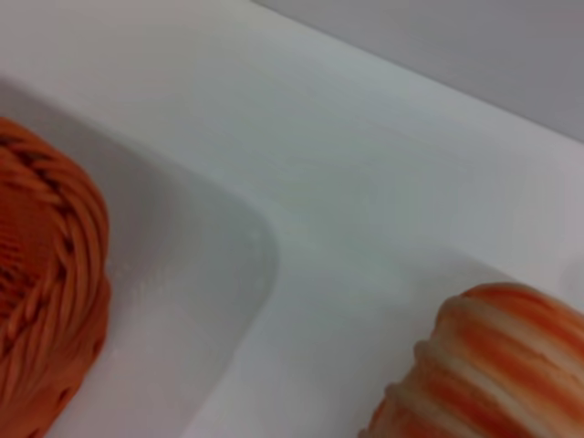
(1) Compute the depth of the point at (458, 107) in camera coordinates. Tell me briefly.
Solution: Estimated at 25.8 centimeters.
(2) What distance is the point at (58, 380) from the camera at? Tell me briefly.
Solution: Approximately 20.8 centimeters.
(3) Where along the depth axis is the point at (74, 186), counting from the camera? Tell me briefly.
Solution: The camera is 16.5 centimeters from the point at (74, 186).
(4) The point at (263, 345) is less than 10 centimeters from camera, true?
Solution: No.
(5) Report the depth value at the point at (419, 309). Tell me briefly.
Solution: It's about 22.3 centimeters away.
(6) How far away from the viewer does the point at (504, 271) sit? Tell me briefly.
Solution: The point at (504, 271) sits about 22.5 centimeters away.
(7) Give the depth of the point at (383, 307) relative to the camera. Tell me briefly.
Solution: It's about 22.6 centimeters away.
